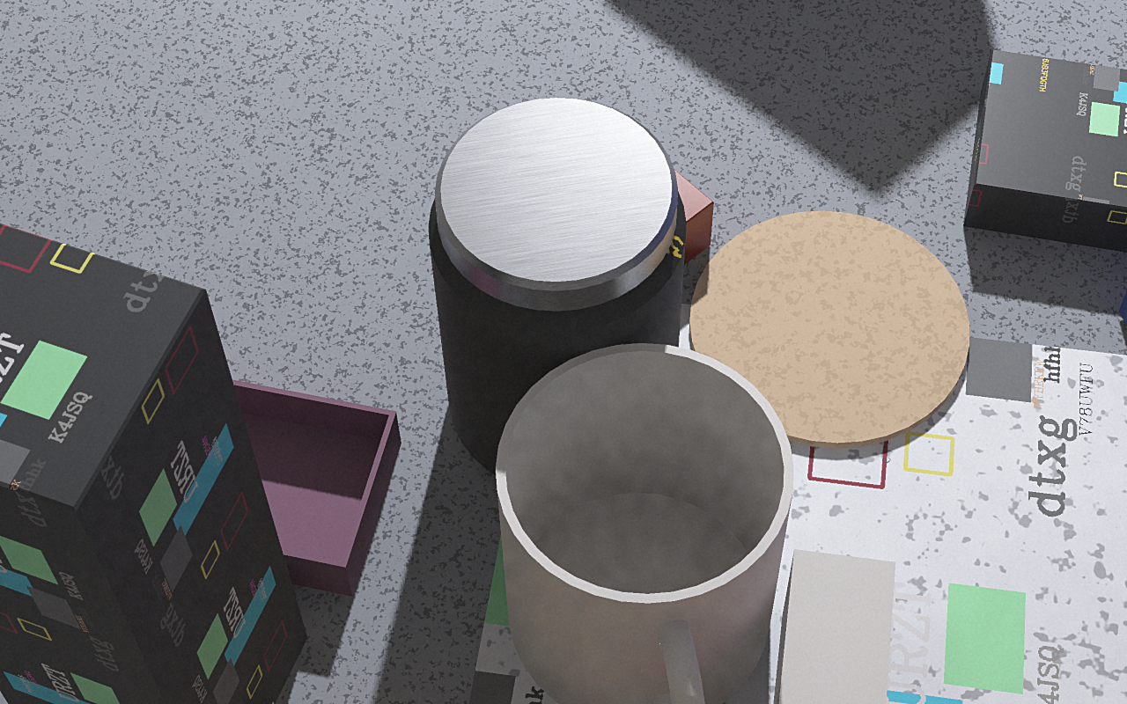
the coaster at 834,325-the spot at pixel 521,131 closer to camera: The spot at pixel 521,131.
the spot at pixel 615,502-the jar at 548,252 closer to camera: The jar at 548,252.
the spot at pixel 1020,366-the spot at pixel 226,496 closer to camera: The spot at pixel 226,496.
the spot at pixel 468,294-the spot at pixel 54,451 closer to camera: The spot at pixel 54,451.
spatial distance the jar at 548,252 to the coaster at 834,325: 17 centimeters.
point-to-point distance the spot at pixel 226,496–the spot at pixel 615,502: 18 centimeters.
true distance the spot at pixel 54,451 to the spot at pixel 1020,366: 39 centimeters.
